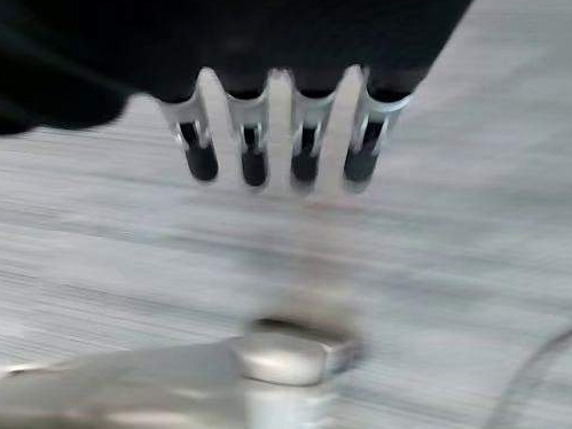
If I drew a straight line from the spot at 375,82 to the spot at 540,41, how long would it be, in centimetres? 29.9 centimetres
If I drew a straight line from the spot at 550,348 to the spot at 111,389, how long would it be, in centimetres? 32.0 centimetres
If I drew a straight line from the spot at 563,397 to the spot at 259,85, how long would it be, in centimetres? 33.6 centimetres
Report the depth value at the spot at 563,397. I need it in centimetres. 28.7 centimetres
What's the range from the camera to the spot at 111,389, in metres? 0.167 metres
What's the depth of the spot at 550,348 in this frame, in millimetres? 293 millimetres
